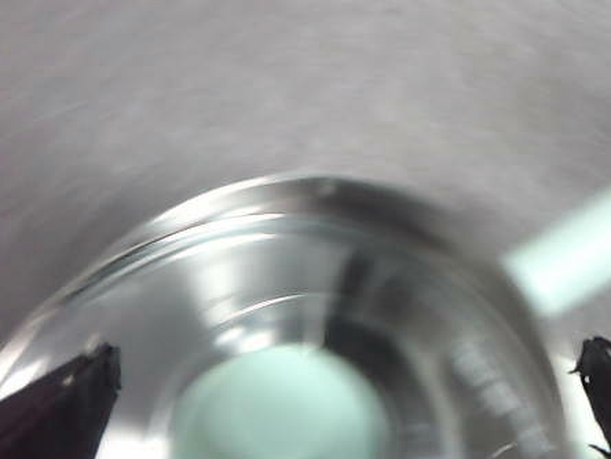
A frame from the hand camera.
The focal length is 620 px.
the spot at pixel (344, 277) to the spot at pixel (571, 412) depth separation ... 39 mm
the spot at pixel (401, 116) to the spot at pixel (37, 349) depth separation ... 204 mm
the spot at pixel (425, 190) to the lid seen at (150, 334) depth separation ... 170 mm
